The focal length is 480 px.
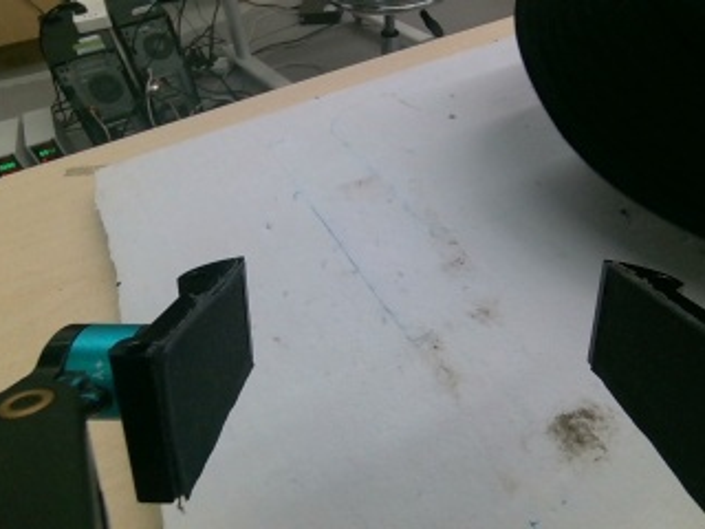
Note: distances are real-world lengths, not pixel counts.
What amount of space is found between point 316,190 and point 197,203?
86 millimetres

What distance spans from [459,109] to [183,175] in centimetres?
23.0

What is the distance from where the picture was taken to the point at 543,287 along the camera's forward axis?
0.883ft

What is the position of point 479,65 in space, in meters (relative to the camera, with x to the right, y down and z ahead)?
(0.120, -0.189, 0.447)

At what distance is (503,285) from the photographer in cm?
27.3

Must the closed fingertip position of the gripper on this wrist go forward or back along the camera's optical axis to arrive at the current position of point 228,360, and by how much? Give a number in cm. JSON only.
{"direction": "back", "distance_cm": 2.7}

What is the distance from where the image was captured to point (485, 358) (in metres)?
0.244

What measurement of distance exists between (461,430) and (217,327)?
170mm

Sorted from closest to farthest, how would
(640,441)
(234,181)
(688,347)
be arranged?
(688,347)
(640,441)
(234,181)

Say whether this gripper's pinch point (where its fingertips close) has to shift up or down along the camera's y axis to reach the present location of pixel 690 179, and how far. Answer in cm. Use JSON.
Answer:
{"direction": "up", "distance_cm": 4.9}

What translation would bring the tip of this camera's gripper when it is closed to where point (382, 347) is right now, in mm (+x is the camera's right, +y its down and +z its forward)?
(1, 36, 142)

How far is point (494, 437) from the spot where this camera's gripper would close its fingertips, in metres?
0.136

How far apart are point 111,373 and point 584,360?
22.7 cm

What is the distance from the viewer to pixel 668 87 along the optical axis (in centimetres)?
22.5

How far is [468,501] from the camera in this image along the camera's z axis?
7.89 inches

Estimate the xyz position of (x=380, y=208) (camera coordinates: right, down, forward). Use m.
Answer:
(0.019, -0.038, 0.327)

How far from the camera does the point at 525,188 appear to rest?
32.6cm

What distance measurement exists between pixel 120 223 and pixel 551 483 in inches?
12.29

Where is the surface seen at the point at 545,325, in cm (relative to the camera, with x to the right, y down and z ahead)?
(10.4, 3.3, 25.2)

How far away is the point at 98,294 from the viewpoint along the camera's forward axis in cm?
32.4

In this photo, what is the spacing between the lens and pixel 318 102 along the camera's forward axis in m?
0.426

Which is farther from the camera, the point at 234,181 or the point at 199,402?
the point at 234,181

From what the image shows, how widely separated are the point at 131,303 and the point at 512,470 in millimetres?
232

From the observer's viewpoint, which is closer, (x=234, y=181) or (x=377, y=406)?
(x=377, y=406)

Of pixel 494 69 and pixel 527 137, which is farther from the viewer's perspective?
pixel 494 69

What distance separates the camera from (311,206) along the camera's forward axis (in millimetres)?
335

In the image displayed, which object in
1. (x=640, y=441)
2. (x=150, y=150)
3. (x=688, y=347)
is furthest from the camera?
(x=150, y=150)
